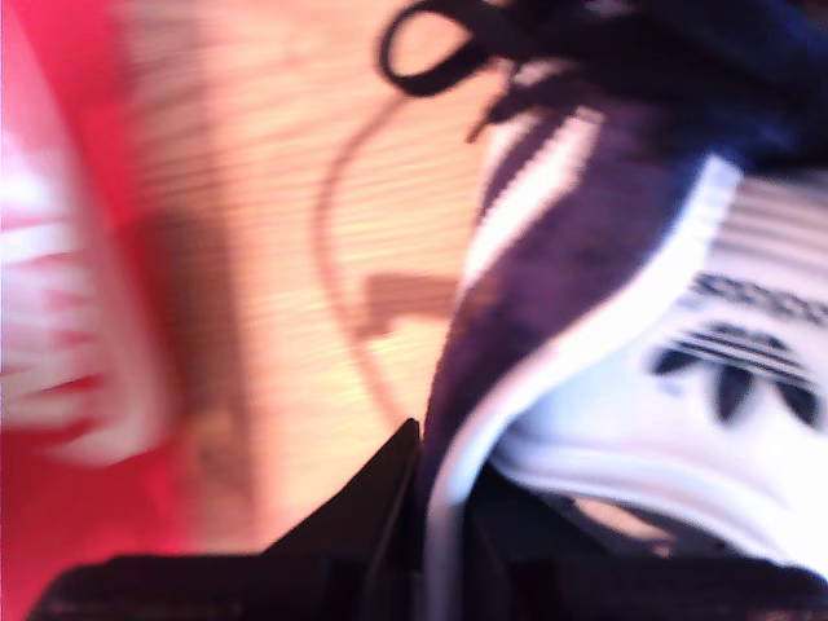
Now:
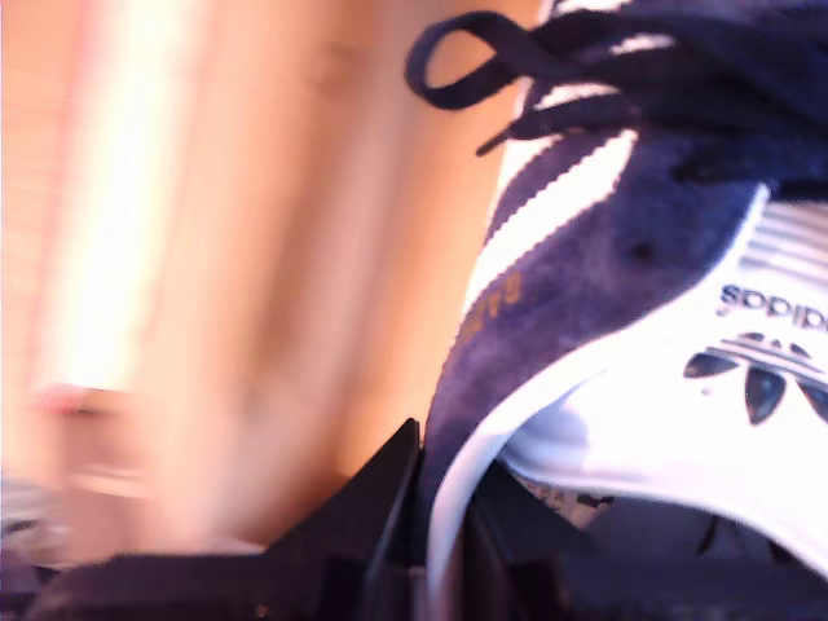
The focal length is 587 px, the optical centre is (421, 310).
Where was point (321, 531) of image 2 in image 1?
on the gripper
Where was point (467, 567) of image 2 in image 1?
on the gripper
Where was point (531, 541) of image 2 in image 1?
on the gripper
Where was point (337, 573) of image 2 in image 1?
on the gripper
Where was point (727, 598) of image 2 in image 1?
on the gripper
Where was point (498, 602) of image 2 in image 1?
on the gripper
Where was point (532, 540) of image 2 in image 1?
on the gripper
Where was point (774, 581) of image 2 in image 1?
on the gripper
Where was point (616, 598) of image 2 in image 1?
on the gripper
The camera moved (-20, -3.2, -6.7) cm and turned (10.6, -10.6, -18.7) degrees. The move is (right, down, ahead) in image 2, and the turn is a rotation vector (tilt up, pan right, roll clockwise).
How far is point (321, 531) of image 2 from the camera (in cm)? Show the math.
Same point in image 1: it moves with the camera, so can't triangulate
Estimated depth ~ 8.4 cm
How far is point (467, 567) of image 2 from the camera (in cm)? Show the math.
Same point in image 1: it moves with the camera, so can't triangulate
Estimated depth ~ 9.9 cm
